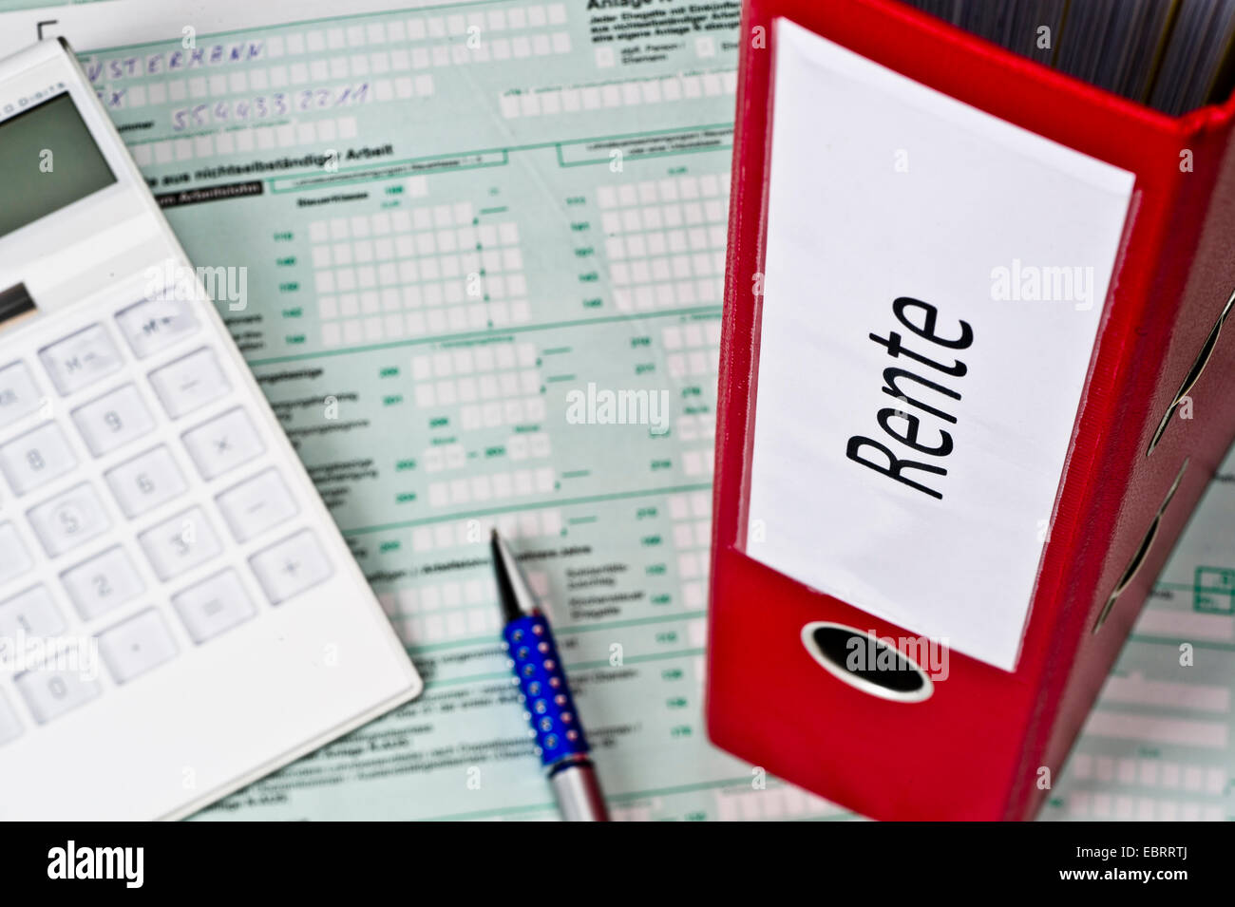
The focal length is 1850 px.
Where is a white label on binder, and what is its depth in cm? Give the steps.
Location: (921, 346)
Opposite edges: (910, 79), (930, 637)
Size in pixels = √((930 − 910)² + (637 − 79)²) = 558 px
Real size ≈ 9.4 cm
Depth = focal length × real size ÷ size in pixels = 1850 × 9.4 ÷ 558 = 31.2 cm
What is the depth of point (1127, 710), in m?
0.446
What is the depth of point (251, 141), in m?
0.477
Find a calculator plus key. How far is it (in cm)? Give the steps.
Location: (291, 567)
Opposite edges: (258, 581), (324, 552)
Size in pixels = √((324 − 258)² + (581 − 552)²) = 72 px
Real size ≈ 1.7 cm
Depth = focal length × real size ÷ size in pixels = 1850 × 1.7 ÷ 72 = 43.7 cm
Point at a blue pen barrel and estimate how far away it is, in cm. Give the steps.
Location: (544, 689)
Opposite edges: (522, 617), (564, 758)
Size in pixels = √((564 − 522)² + (758 − 617)²) = 147 px
Real size ≈ 3.4 cm
Depth = focal length × real size ÷ size in pixels = 1850 × 3.4 ÷ 147 = 42.8 cm
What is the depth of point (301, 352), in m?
0.465
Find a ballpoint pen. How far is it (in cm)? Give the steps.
Location: (547, 695)
Opposite edges: (493, 532), (587, 821)
Size in pixels = √((587 − 493)² + (821 − 532)²) = 304 px
Real size ≈ 7.1 cm
Depth = focal length × real size ÷ size in pixels = 1850 × 7.1 ÷ 304 = 43.2 cm
